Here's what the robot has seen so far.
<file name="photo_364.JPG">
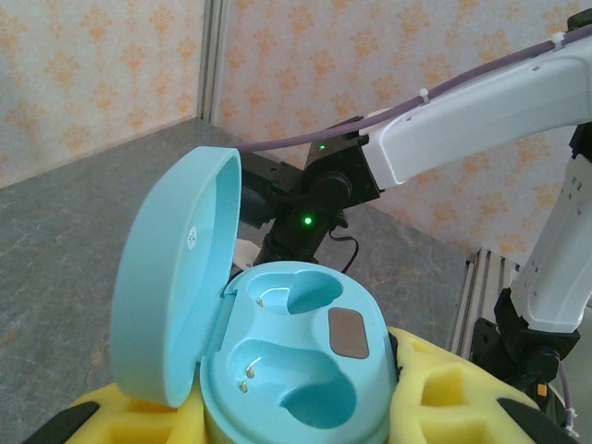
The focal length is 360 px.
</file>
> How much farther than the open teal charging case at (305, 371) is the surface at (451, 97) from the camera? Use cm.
Roughly 21.5 centimetres farther from the camera.
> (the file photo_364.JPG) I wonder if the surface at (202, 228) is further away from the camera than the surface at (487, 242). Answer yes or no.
no
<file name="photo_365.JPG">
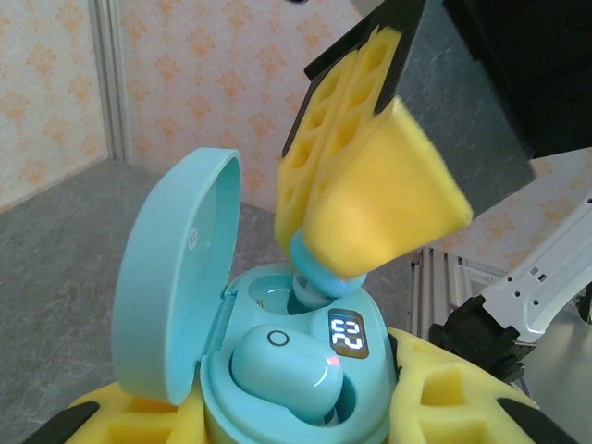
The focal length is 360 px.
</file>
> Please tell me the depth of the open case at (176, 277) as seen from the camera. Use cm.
4.7 centimetres, roughly.
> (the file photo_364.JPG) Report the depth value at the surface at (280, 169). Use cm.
Roughly 37.1 centimetres from the viewpoint.
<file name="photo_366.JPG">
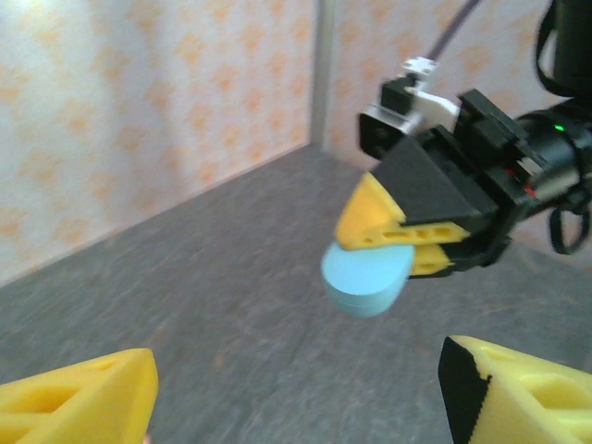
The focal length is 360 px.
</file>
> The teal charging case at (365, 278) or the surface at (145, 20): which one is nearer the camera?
Looks like the teal charging case at (365, 278).
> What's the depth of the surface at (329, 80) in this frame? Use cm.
89.0 centimetres.
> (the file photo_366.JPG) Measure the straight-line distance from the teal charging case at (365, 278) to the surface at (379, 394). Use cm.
It's about 33.9 centimetres.
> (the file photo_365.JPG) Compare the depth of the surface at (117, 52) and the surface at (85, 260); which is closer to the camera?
The surface at (85, 260) is closest.
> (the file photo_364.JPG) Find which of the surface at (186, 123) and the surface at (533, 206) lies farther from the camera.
The surface at (186, 123) is farther.
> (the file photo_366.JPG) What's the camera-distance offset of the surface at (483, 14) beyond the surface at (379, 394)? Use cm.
About 16.4 centimetres further away.
